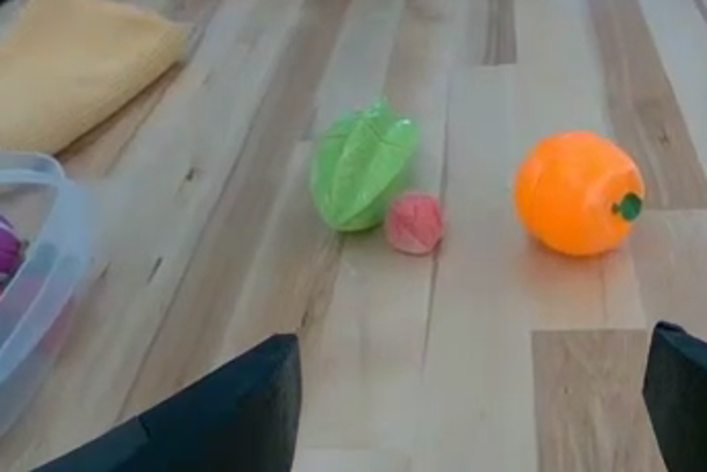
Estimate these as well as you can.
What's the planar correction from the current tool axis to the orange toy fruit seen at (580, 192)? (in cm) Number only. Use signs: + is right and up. 6.3, -2.0
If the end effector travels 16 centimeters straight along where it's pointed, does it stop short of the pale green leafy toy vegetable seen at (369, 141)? Yes
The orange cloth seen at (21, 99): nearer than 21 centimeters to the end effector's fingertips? No
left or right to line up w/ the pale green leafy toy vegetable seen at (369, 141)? left
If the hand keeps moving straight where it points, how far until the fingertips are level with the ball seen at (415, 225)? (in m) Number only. 0.202
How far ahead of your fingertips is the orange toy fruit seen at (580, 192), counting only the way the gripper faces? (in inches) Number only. 7.0
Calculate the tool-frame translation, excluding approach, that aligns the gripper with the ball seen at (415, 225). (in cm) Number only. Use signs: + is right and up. -0.7, -4.4
